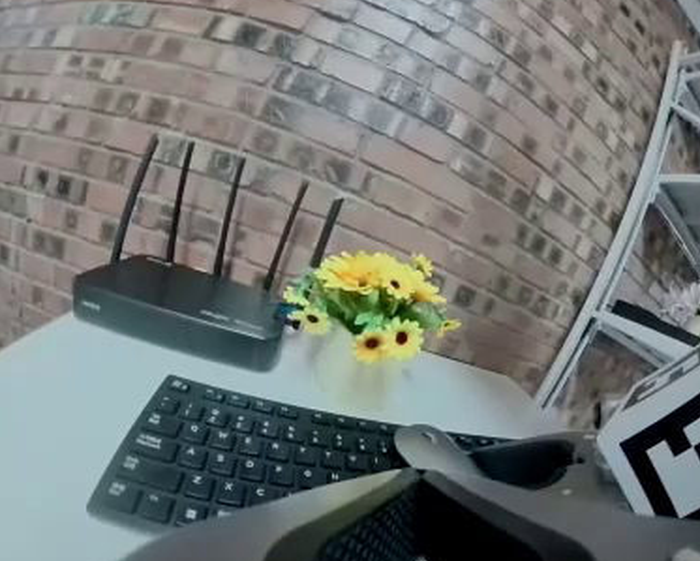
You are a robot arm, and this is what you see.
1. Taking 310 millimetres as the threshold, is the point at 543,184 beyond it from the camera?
Yes
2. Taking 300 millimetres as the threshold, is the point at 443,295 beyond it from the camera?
Yes
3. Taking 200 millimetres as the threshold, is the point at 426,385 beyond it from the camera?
Yes
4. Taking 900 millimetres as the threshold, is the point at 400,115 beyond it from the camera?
No
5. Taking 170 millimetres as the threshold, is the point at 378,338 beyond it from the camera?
Yes
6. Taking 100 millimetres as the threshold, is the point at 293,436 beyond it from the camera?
Yes
